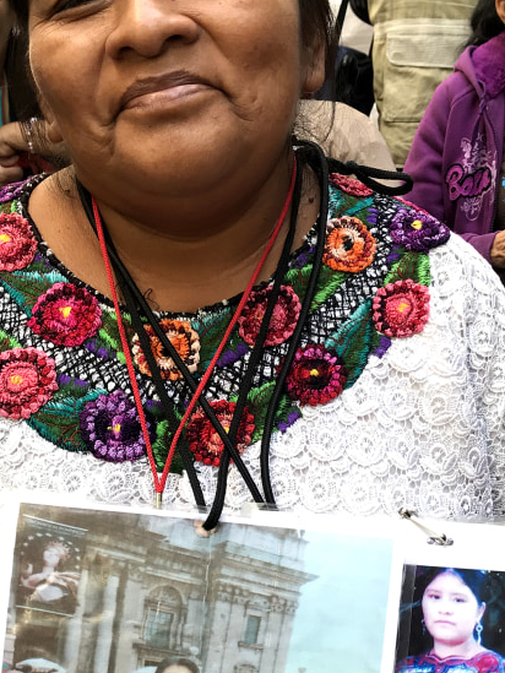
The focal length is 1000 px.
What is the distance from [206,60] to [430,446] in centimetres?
48

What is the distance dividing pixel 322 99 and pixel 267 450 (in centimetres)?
97

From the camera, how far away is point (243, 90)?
1.09 m

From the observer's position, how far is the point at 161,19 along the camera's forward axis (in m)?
1.05

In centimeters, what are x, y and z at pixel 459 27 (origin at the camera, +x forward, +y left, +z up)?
(340, -68, 101)

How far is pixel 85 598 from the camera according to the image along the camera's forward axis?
928 mm

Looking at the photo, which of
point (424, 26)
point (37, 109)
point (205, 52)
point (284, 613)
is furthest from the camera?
point (424, 26)

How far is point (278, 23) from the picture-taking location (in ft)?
3.66

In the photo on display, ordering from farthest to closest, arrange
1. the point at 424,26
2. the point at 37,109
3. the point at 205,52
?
the point at 424,26 → the point at 37,109 → the point at 205,52

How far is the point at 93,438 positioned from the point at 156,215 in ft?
0.85

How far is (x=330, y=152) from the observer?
2.37m

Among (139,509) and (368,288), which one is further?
(368,288)

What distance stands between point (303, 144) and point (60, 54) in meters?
0.38

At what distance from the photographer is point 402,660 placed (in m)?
0.92

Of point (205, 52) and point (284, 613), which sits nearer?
point (284, 613)

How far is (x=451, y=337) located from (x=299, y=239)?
23 cm

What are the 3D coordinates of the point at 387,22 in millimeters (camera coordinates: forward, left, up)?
(3479, -456, 1043)

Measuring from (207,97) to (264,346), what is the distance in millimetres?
274

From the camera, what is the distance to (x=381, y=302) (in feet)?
3.89

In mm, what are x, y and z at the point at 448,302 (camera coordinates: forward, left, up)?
(1192, -232, 40)

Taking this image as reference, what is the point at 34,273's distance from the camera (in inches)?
47.7

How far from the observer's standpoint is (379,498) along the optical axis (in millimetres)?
1092
